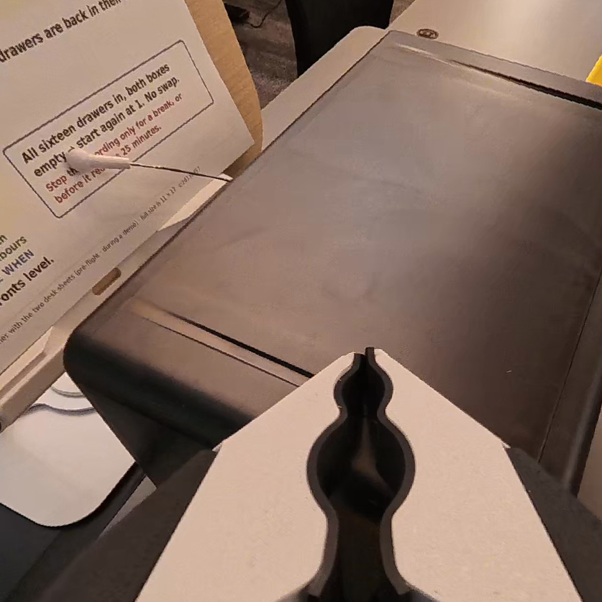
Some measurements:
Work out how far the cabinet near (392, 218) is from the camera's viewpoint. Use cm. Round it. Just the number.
20
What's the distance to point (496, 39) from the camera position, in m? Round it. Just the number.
0.87
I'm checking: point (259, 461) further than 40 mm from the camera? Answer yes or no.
yes
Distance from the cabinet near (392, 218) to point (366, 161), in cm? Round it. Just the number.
4
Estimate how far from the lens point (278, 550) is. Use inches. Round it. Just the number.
3
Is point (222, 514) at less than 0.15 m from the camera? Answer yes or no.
yes
